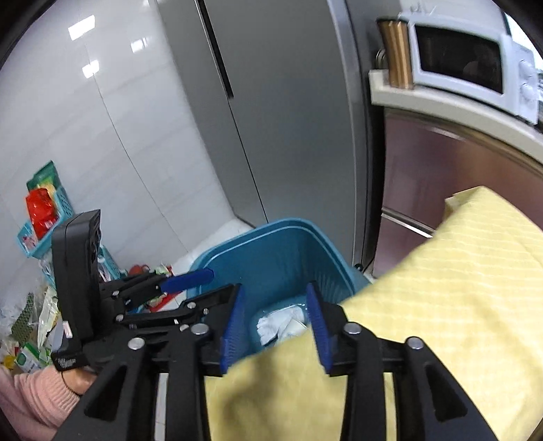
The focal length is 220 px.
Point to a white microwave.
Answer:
(462, 61)

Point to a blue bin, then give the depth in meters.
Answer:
(273,250), 0.341 meters

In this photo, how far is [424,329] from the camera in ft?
0.365

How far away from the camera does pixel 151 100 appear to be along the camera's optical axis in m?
0.864

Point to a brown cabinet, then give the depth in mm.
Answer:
[448, 176], 386 mm

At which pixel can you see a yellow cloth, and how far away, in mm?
[448,309], 113 mm

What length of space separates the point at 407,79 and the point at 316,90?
0.789ft

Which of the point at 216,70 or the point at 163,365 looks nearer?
the point at 163,365

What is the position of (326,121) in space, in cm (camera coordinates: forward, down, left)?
(48.9, -25.3, -13.6)

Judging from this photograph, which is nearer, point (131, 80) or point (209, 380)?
point (209, 380)

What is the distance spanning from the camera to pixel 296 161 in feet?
2.207

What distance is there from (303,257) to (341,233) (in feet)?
1.376

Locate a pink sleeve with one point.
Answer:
(32, 393)

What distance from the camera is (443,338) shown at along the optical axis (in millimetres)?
99

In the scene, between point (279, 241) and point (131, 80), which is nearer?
point (279, 241)

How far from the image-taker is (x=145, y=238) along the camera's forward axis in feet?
3.748

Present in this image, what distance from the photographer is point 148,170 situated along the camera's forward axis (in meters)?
1.012

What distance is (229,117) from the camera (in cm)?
80.1

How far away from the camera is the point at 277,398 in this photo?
0.105 metres

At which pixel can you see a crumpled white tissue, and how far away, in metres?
(276, 325), 0.323 metres

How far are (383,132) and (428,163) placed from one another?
164mm

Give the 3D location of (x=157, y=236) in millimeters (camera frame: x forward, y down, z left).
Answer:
(1191, 88, 705)

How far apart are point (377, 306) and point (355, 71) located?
1.606 ft
